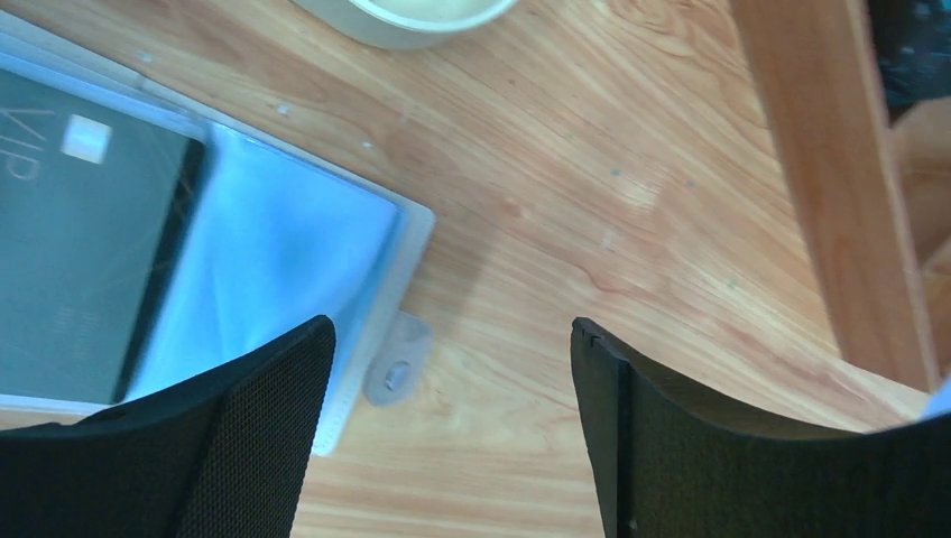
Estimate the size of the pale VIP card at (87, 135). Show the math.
True size: about 1.1 cm
Opposite edges: (80, 158), (92, 120)
Apparent size = sqrt((92 - 80)^2 + (158 - 120)^2) = 40 px
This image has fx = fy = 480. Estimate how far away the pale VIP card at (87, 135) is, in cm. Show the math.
Distance = focal length * true size / apparent size = 480 * 1.1 / 40 = 13.2 cm
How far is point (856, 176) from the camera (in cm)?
22.3
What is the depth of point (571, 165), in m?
0.205
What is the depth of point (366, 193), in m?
0.170
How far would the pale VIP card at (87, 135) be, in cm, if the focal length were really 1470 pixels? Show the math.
Distance = focal length * true size / apparent size = 1470 * 1.1 / 40 = 40.4 cm
